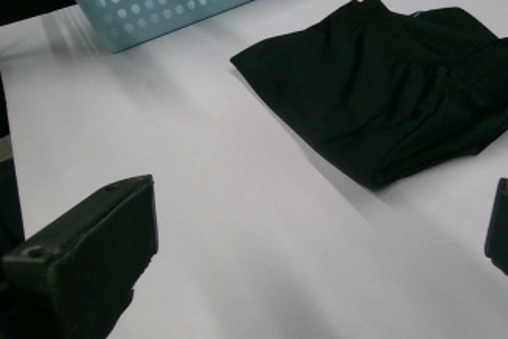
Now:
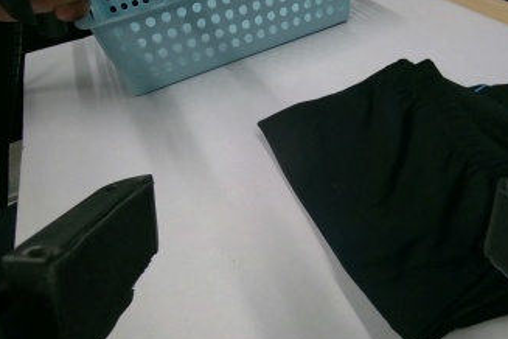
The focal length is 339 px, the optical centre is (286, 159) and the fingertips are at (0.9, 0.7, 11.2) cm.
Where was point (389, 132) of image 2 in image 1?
[344, 53]
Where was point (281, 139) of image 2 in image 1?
[252, 68]
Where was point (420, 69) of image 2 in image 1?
[367, 4]
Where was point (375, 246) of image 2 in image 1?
[337, 127]
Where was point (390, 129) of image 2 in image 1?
[345, 51]
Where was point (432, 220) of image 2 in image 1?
[382, 104]
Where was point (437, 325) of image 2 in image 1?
[385, 164]
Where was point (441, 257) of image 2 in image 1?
[389, 123]
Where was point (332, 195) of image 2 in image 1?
[300, 101]
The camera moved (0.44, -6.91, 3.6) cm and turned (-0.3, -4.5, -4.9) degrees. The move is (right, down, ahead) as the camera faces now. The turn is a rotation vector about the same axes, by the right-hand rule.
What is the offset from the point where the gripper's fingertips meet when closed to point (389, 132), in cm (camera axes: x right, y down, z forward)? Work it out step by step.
Match in image 1: (344, 53)
Lens distortion: small
Without the rotation = (344, 53) rotated by (0.3, 4.5, 4.9) degrees = (381, 56)
Shift in y = 56 - 132 = -76 px
Pixels from centre = 56 - 159 = -103 px
Depth = (focal length * move down - pixels from centre * move ahead) / shift = (339 * (-6.91) - (-103) * 3.6) / (-76) = (-2342.49 - (-370.8)) / (-76) = -1971.69 / (-76) = 25.9 cm
Right of the camera = (x - centre x) * depth / focal length = (389 - 286) * 25.9 / 339 = 7.9 cm
Down from the camera = (y - centre y) * depth / focal length = (132 - 159) * 25.9 / 339 = -2.1 cm
From the fingertips = (right, down, depth) - fingertips = (7.9, -2.1, 25.9) - (0.9, 0.7, 11.2) = (7.0, -2.8, 14.7) cm
Between the fingers? no
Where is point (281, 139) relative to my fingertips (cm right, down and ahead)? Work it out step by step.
Match in image 1: (252, 68)
Lens distortion: small
Without the rotation = (252, 68) rotated by (0.3, 4.5, 4.9) degrees = (287, 65)
Shift in y = 65 - 139 = -74 px
Pixels from centre = 65 - 159 = -94 px
Depth = (focal length * move down - pixels from centre * move ahead) / shift = (339 * (-6.91) - (-94) * 3.6) / (-74) = (-2342.49 - (-338.4)) / (-74) = -2004.09 / (-74) = 27.1 cm
Right of the camera = (x - centre x) * depth / focal length = (281 - 286) * 27.1 / 339 = -0.4 cm
Down from the camera = (y - centre y) * depth / focal length = (139 - 159) * 27.1 / 339 = -1.6 cm
From the fingertips = (right, down, depth) - fingertips = (-0.4, -1.6, 27.1) - (0.9, 0.7, 11.2) = (-1.3, -2.3, 15.9) cm
Between the fingers? no
